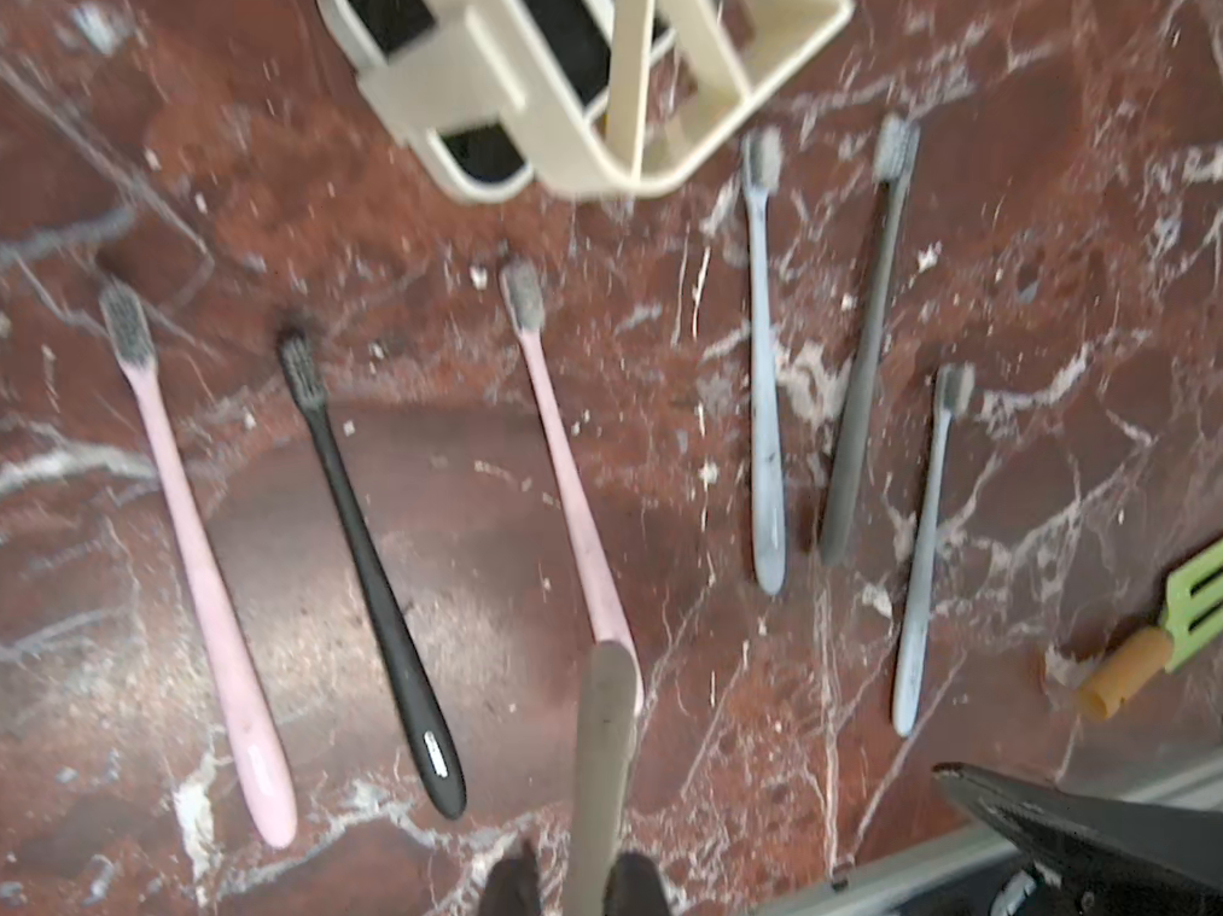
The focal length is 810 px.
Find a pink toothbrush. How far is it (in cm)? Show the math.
Pixel: (263, 777)
Opposite edges: (120, 281), (284, 845)
Size in pixels = √((284 − 120)² + (845 − 281)²) = 587 px
Physical size ≈ 18.5 cm
Distance from the camera = focal length × physical size ÷ size in pixels = 810 × 18.5 ÷ 587 = 25.5 cm
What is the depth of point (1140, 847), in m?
0.23
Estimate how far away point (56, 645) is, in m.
0.24
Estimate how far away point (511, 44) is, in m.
0.16
